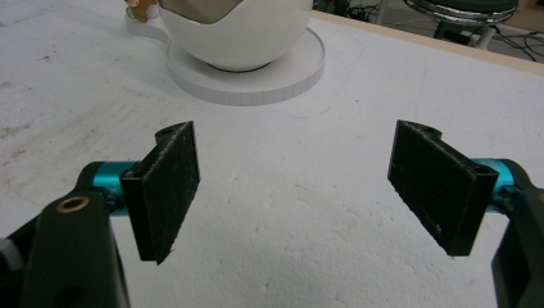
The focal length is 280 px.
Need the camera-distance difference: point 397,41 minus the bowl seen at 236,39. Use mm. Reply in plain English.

The additional distance from the camera to point 397,41, beyond the bowl seen at 236,39, is 129 mm.

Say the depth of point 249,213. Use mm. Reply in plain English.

From where the picture was taken, point 249,213 is about 179 mm away.

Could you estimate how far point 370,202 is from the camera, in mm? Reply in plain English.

Point 370,202 lies at roughly 187 mm from the camera.

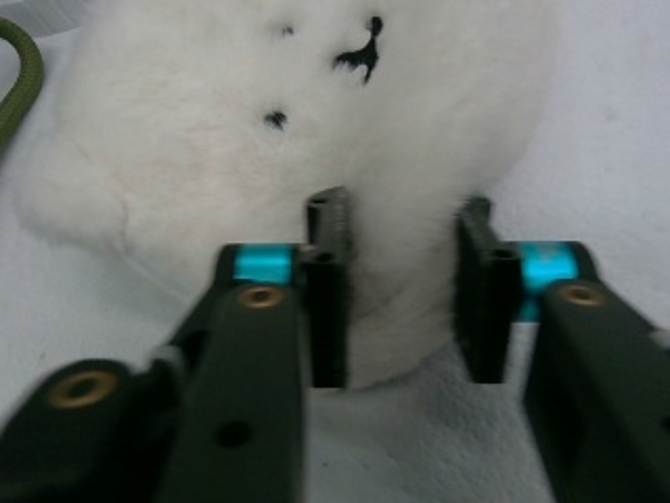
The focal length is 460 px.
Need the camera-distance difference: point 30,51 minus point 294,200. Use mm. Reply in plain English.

The additional distance from the camera to point 30,51, beyond point 294,200, is 65 mm.

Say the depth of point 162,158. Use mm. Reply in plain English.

From where the picture was taken, point 162,158 is about 120 mm away.

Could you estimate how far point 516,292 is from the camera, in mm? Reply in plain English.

Point 516,292 lies at roughly 72 mm from the camera.

